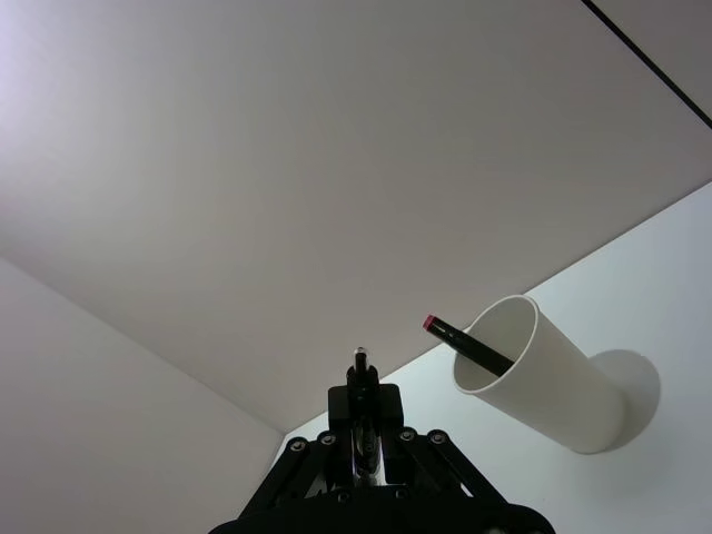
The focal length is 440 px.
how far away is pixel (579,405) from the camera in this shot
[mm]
Roughly 306 millimetres from the viewpoint.
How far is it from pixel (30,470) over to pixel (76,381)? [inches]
About 6.1 inches apart.
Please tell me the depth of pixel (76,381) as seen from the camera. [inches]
Somewhere near 32.0 inches.
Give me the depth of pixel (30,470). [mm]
It's roughly 717 millimetres from the lens.
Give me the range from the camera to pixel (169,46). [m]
Approximately 0.467 metres.
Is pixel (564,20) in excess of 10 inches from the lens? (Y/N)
Y
